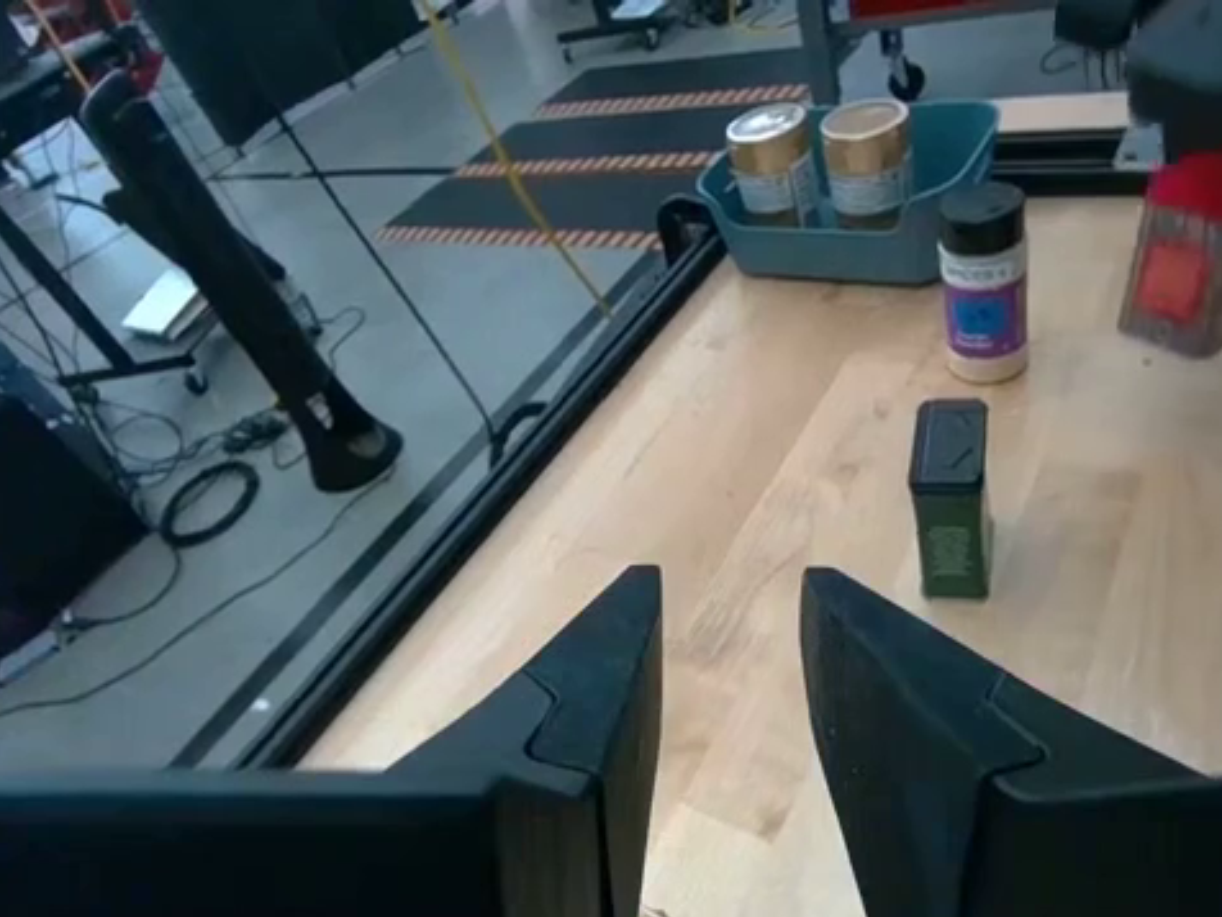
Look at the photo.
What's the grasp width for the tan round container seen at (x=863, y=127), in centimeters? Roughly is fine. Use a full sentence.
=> The true width of the tan round container seen at (x=863, y=127) is 5 centimeters.
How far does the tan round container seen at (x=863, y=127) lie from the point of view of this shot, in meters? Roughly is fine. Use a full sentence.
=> The depth of the tan round container seen at (x=863, y=127) is 0.56 meters.
